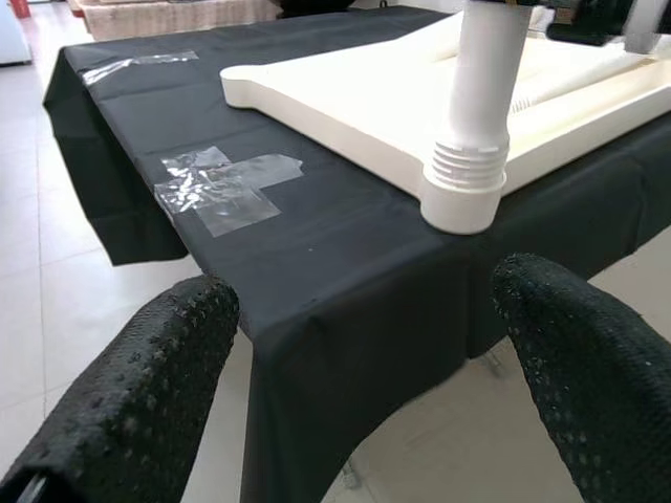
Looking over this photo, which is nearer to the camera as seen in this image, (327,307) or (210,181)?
(327,307)

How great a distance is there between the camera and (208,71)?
0.591 meters

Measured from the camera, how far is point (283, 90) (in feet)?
1.452

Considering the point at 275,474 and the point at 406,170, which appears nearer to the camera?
the point at 275,474

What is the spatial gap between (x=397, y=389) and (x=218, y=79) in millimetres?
468

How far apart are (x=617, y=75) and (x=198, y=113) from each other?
1.436ft

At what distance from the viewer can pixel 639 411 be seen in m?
0.060

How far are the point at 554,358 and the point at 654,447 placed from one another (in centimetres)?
2.0

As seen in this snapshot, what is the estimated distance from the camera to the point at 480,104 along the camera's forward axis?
0.798 feet

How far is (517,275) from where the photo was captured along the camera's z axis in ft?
0.303

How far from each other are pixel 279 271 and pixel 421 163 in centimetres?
12.8

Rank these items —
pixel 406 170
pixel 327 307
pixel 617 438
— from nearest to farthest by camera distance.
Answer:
pixel 617 438 < pixel 327 307 < pixel 406 170

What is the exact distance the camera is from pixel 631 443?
2.42 inches

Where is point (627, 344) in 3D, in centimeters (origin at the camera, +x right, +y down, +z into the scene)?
(4.4, 1.4, 6.5)

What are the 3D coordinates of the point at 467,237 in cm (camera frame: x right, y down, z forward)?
(8.3, -0.9, 27.9)

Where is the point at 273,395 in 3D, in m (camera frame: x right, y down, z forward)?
(-0.036, 0.078, 0.232)

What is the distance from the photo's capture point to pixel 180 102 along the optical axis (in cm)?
50.3

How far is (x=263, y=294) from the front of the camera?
253 mm

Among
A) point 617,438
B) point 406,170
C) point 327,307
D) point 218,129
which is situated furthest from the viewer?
point 218,129

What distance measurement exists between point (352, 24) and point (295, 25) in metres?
0.117

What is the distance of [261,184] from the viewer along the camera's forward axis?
1.147 ft

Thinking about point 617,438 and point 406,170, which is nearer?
point 617,438

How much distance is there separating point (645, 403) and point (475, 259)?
0.715ft
